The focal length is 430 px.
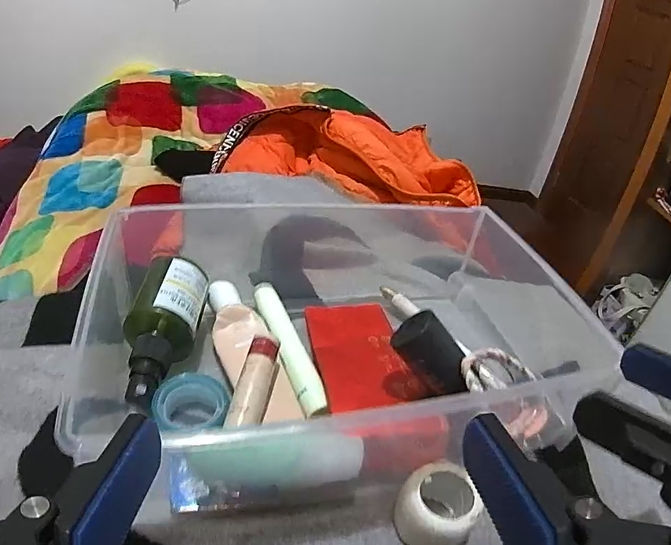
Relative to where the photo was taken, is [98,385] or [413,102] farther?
[413,102]

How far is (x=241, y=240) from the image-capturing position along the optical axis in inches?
10.26

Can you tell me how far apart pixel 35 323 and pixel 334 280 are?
0.21 m

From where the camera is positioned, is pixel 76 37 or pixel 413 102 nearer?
pixel 76 37

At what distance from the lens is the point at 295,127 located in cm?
57.3

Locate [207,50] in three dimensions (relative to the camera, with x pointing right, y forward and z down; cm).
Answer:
(-48.5, 146.6, -88.1)

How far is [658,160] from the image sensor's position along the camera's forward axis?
1086 mm

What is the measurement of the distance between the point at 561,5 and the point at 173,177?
2.22m

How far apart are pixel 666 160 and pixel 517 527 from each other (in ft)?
5.16

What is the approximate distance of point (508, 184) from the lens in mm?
2401

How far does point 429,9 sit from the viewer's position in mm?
1604

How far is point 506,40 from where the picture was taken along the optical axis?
5.868 feet

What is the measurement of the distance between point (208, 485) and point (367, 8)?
6.052 feet

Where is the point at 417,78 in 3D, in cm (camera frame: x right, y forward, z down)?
(38.7, 181.7, -90.2)

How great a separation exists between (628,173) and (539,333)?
6.724ft

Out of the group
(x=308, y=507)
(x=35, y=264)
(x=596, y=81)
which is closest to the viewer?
(x=308, y=507)

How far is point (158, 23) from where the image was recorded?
132.7 cm

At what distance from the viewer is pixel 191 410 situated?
0.651 ft

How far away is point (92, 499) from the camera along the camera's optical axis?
0.07 meters

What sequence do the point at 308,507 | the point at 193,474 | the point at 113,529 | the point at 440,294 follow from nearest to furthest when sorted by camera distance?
the point at 113,529
the point at 193,474
the point at 308,507
the point at 440,294

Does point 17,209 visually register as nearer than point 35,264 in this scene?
No

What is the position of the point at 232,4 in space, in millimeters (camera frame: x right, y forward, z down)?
(-375, 1378, -1038)

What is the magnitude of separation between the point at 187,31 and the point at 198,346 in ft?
5.19
